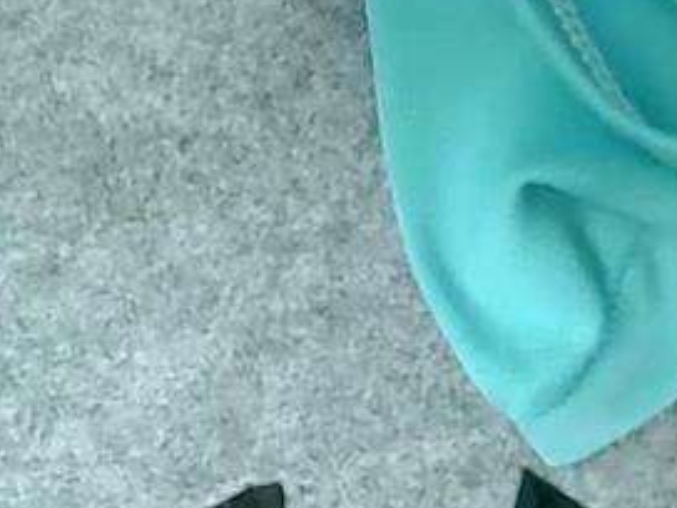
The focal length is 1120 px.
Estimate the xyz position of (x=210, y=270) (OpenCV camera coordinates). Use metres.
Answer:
(-0.022, 0.003, 0.196)

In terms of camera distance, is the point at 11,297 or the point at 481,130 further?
the point at 11,297

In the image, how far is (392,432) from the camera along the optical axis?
0.666 ft

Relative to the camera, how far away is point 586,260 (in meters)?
0.172

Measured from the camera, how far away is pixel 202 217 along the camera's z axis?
0.194 meters

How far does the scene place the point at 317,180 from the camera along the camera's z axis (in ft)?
0.625

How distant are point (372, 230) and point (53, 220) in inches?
2.17

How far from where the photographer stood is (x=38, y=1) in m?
0.185

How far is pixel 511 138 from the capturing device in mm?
169

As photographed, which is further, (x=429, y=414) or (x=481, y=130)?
(x=429, y=414)

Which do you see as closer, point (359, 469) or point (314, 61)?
point (314, 61)

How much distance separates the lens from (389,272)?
0.195m

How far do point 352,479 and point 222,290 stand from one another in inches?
1.70

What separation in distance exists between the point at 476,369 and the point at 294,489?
51mm

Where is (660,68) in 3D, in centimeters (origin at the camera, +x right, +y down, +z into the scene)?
(4.6, -2.6, 16.3)

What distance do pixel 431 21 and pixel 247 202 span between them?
1.74 inches

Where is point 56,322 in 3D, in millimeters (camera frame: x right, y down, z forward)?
(-50, 12, 201)

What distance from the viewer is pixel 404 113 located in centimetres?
17.7

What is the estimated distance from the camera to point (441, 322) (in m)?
0.177

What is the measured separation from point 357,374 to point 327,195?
3.3cm

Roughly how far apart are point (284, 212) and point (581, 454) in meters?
0.065
